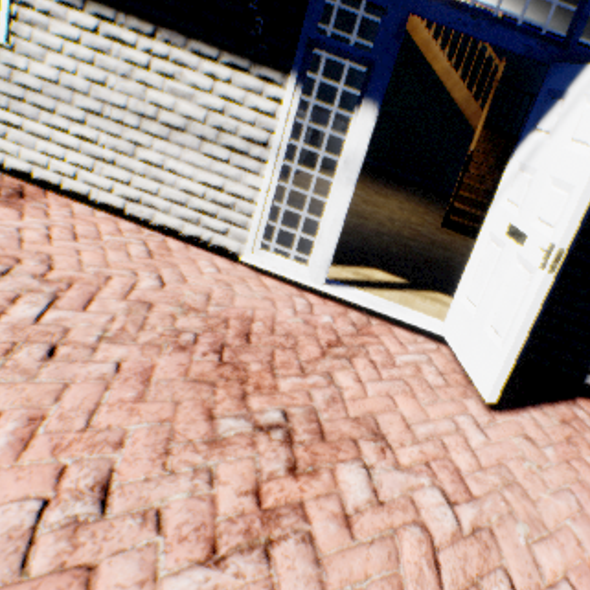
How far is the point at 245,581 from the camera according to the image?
6.74 feet

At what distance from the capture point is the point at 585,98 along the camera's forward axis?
354 cm

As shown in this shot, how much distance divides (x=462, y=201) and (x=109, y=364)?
321 inches

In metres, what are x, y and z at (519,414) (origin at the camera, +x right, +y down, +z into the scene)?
(1.64, 0.87, 4.04)

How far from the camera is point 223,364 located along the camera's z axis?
352cm

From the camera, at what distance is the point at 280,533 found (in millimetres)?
2317

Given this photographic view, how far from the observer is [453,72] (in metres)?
11.5

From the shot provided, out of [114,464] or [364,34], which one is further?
[364,34]

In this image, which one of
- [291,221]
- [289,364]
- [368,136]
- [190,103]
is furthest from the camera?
[291,221]

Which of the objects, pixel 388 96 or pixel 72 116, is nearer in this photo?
pixel 72 116

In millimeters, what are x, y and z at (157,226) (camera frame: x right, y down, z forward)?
(-1194, -595, 5686)

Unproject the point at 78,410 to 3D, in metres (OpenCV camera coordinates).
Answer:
(-0.93, 0.52, 2.75)

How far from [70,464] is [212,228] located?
3.07 m

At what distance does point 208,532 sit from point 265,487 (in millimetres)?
382

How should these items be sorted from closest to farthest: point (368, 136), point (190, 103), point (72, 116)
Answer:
1. point (368, 136)
2. point (190, 103)
3. point (72, 116)

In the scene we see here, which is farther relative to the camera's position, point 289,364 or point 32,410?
point 289,364

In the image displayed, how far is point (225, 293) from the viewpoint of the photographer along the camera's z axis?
4586 mm

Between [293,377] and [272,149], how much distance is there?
2093 millimetres

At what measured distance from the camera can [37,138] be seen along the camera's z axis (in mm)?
5463

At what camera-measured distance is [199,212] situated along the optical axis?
523 centimetres

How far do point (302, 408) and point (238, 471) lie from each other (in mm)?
735

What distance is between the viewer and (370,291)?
211 inches

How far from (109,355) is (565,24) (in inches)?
292
